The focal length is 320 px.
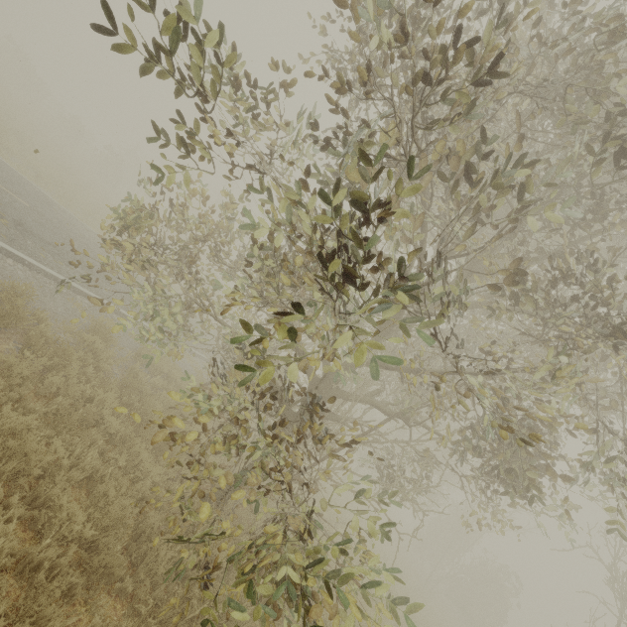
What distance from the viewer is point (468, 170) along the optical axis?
3.50 metres

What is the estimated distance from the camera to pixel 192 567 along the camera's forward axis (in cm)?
414

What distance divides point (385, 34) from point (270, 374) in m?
2.93

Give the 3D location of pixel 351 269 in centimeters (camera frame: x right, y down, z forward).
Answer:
(31, -36, 256)

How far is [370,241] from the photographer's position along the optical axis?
2.37 metres

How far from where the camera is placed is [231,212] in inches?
265

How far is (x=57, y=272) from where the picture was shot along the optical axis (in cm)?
913

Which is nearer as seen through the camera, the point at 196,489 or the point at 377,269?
the point at 377,269

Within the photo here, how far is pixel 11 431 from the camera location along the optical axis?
4433mm

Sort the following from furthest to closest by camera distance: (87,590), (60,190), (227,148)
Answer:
(60,190) > (87,590) > (227,148)

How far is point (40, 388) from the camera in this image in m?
5.78

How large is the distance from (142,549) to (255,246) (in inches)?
190

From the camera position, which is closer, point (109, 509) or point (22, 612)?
point (22, 612)

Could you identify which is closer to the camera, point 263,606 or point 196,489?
point 263,606

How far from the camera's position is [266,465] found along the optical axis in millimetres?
4128

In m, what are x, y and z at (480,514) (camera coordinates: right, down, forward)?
(12.97, 15.56, 24.57)

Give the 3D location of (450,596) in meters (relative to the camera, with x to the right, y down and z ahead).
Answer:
(10.31, 21.24, 23.78)

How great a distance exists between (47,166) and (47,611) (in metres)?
21.4

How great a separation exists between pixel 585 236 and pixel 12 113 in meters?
27.2

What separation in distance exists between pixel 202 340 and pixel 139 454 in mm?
2800

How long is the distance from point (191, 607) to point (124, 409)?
3609 mm

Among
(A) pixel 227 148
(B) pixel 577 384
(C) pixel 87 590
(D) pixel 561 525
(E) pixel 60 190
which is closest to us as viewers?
(A) pixel 227 148

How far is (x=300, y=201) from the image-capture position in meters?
3.07
